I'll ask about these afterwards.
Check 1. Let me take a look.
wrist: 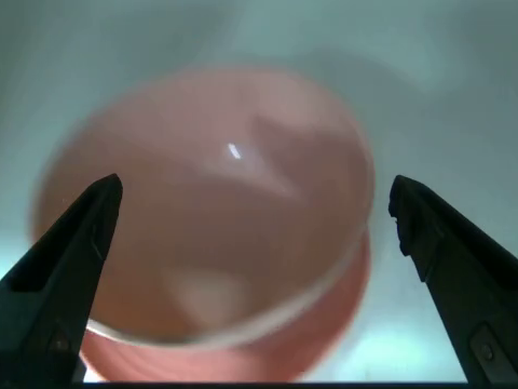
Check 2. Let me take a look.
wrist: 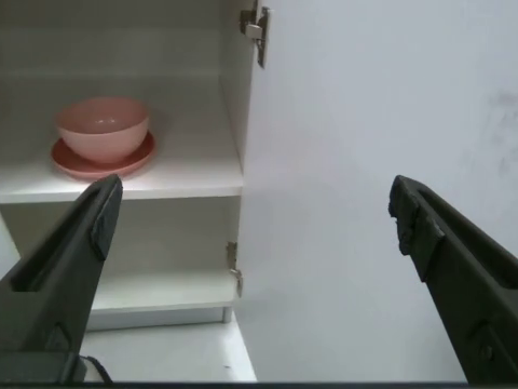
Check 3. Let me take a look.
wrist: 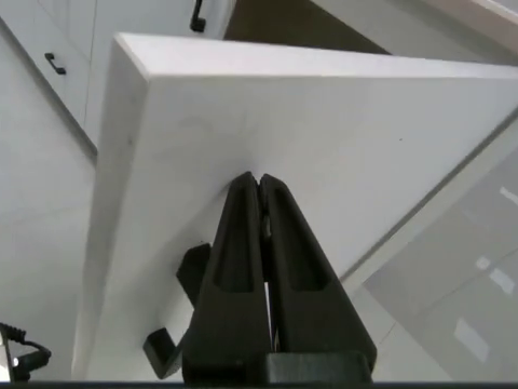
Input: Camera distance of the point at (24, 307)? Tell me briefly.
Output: 686 millimetres from the camera.
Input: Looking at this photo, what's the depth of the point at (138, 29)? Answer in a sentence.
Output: I'd estimate 736 millimetres.
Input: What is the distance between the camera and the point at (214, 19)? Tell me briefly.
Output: Roughly 569 millimetres.
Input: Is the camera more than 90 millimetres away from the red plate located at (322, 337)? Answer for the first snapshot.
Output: yes
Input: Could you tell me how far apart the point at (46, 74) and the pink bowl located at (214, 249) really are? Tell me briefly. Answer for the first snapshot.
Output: About 253 millimetres apart.
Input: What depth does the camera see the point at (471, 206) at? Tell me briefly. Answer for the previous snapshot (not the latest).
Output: 167 millimetres from the camera.
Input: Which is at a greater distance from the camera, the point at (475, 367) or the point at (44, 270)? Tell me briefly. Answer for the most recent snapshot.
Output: Farther: the point at (475, 367)
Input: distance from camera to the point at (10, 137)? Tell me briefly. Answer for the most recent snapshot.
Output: About 983 millimetres from the camera.
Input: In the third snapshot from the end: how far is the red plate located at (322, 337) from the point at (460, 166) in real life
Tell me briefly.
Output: About 119 millimetres, straight-line.
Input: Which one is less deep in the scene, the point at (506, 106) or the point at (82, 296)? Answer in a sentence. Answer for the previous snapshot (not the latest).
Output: It's the point at (82, 296).
